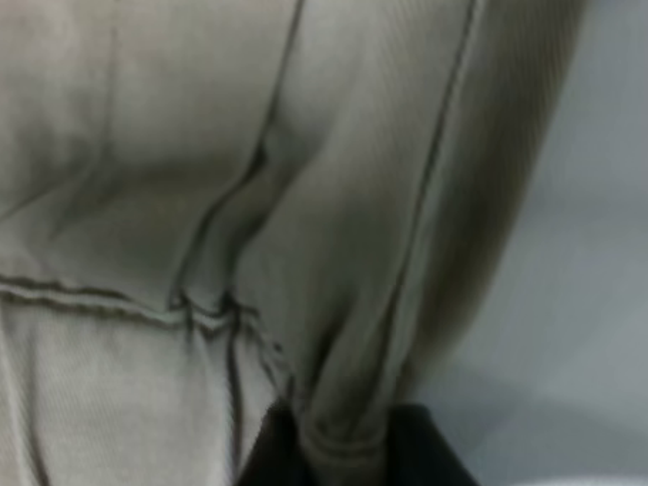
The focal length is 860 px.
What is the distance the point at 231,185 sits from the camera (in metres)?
0.139

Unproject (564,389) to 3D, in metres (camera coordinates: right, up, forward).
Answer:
(0.038, -0.023, 0.138)

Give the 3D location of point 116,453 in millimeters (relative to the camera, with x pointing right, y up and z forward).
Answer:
(-37, -38, 155)

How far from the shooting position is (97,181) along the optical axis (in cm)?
14.4

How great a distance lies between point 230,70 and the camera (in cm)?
13.4

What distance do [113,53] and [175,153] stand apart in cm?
1.8

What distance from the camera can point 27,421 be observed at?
0.516ft

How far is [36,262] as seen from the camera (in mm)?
149

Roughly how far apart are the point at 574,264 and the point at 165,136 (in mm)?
67

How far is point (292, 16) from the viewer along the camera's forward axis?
130 mm

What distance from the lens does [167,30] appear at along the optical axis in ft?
0.440

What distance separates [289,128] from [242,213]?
0.016 meters

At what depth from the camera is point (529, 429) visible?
0.142m

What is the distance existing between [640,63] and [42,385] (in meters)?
0.112

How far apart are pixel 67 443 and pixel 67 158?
2.05 inches

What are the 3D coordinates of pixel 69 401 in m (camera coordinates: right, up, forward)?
(-0.046, -0.028, 0.155)

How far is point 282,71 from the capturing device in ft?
0.434

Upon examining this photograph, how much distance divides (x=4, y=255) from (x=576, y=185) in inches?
3.76
